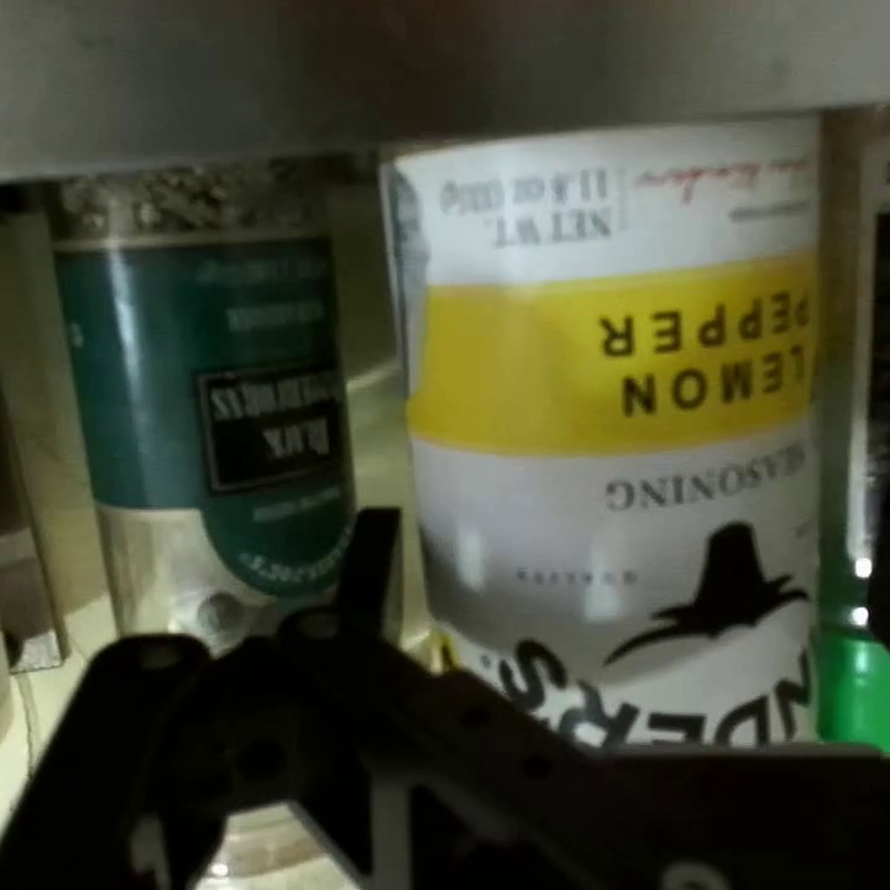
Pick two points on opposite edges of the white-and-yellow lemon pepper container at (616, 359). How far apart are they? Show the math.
Actual size ≈ 6.1 cm
Edge pixels: (412, 455), (817, 429)
Apparent size = √((817 − 412)² + (455 − 429)²) = 406 px
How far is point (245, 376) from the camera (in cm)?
13.1
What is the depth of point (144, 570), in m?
0.138
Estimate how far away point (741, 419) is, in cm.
12.4
